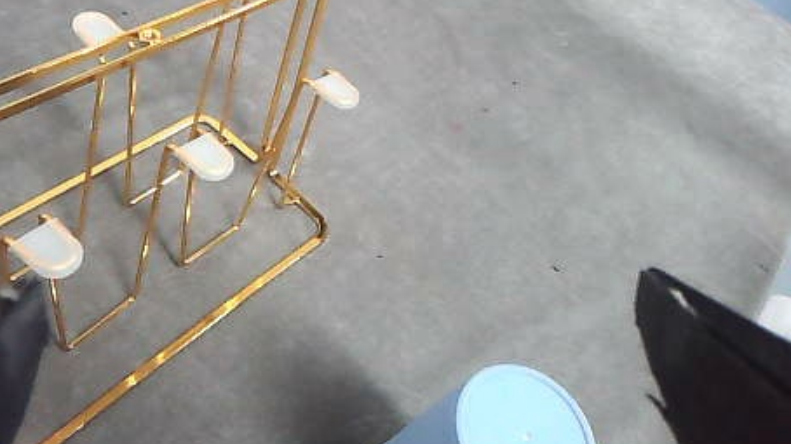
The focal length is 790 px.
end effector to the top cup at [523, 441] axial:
132 millimetres
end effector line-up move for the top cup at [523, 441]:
Right: 67 millimetres and down: 153 millimetres
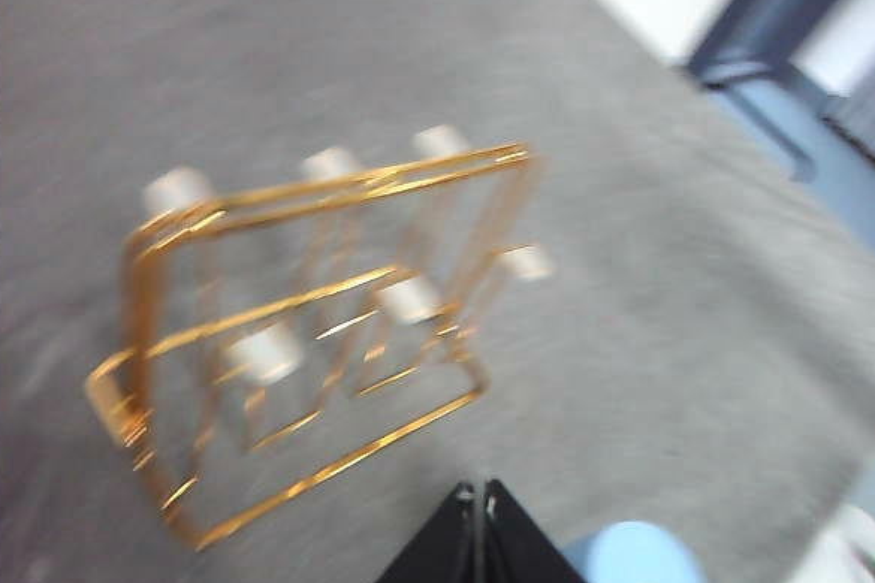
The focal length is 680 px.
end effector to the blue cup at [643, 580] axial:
139 millimetres
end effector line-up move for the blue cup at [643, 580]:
Right: 71 millimetres and down: 134 millimetres
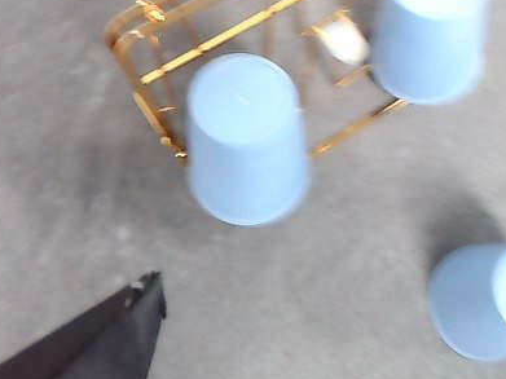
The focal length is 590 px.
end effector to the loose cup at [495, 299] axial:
158 millimetres
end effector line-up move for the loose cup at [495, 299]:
Right: 79 millimetres and down: 113 millimetres
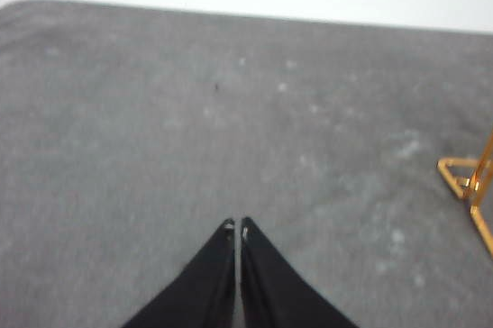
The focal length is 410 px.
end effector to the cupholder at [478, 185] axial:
181 millimetres
